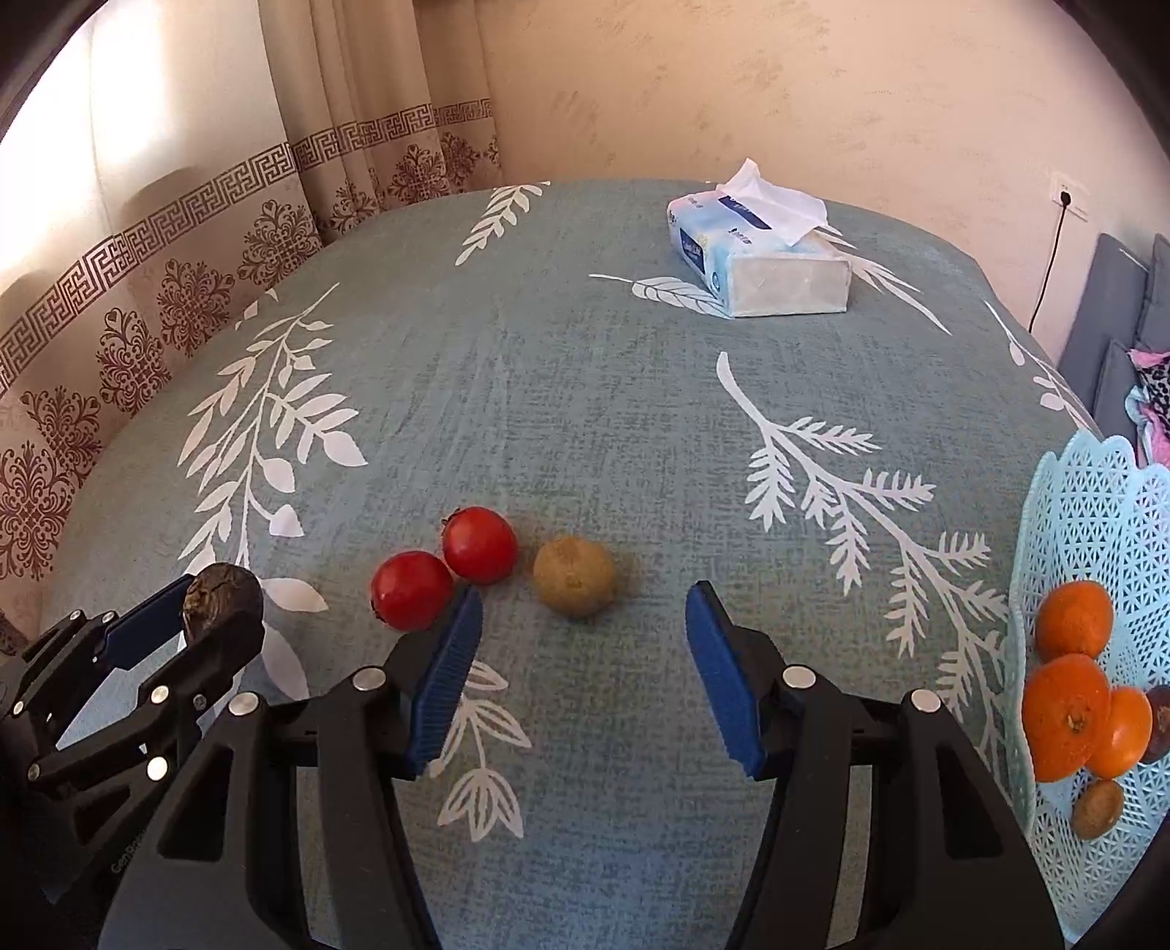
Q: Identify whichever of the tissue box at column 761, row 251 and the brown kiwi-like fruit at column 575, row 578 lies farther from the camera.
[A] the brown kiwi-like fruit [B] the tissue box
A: B
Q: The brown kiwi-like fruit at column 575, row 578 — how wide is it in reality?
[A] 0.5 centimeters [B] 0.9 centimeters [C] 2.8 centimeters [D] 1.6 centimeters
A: C
